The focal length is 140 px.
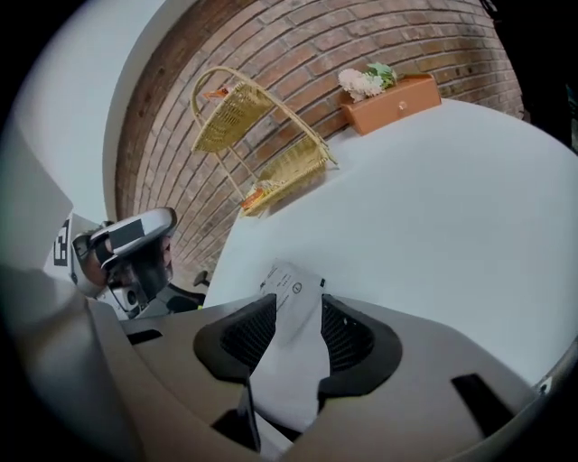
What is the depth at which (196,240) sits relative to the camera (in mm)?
781

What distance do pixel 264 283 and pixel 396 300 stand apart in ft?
0.477

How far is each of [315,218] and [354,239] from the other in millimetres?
79

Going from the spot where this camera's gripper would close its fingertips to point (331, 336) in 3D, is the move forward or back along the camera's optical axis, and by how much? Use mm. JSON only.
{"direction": "back", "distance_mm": 22}

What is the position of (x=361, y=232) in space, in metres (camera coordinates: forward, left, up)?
(0.144, -0.074, -0.003)

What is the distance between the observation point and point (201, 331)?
1.84 inches

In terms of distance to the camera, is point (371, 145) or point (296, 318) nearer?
point (296, 318)

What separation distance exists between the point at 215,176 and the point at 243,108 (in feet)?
1.328

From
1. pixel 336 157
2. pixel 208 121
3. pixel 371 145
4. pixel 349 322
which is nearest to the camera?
pixel 349 322

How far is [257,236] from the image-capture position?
0.992 ft

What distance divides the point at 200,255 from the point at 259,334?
108.8 centimetres

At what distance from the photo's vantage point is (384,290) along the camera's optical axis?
97 millimetres

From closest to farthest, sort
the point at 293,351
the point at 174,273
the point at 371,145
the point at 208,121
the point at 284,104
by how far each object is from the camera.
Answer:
1. the point at 293,351
2. the point at 208,121
3. the point at 371,145
4. the point at 284,104
5. the point at 174,273

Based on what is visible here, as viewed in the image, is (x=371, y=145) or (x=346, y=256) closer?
(x=346, y=256)

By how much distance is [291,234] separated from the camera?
22.6 cm

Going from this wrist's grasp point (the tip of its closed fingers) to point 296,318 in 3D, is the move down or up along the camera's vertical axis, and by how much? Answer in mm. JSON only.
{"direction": "down", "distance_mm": 38}

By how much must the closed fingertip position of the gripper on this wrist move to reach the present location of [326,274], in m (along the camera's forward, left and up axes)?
(0.034, -0.040, 0.004)

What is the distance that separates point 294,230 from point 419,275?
179 millimetres

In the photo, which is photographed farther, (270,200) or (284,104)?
(284,104)

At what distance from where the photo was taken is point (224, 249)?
16.00 inches

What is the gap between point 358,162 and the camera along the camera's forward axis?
22.5 cm

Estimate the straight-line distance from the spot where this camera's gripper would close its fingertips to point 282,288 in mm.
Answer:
51

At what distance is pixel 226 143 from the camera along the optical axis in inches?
9.52

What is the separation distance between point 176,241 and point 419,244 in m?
1.198

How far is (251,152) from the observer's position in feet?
1.443

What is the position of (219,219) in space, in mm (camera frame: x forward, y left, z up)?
(660, 403, 52)

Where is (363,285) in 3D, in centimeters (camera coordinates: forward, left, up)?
(11.1, -6.1, -5.1)
